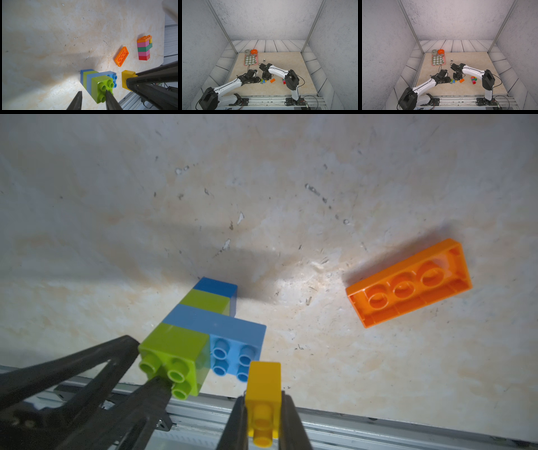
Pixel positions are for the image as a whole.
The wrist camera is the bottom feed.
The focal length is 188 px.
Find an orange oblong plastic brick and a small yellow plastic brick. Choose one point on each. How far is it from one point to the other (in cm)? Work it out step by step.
Orange oblong plastic brick: at (407, 285), depth ≈ 12.8 cm
Small yellow plastic brick: at (263, 384), depth ≈ 7.9 cm
Gap in the image plane ≈ 10.5 cm
Depth gap = 12.8 - 7.9 = 4.9 cm
Straight-line distance = √(gap in the image plane² + depth gap²) = √(10.5² + 4.9²) = 11.6 cm
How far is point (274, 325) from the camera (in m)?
0.178
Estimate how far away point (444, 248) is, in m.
0.110
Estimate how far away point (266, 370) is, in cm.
8.4
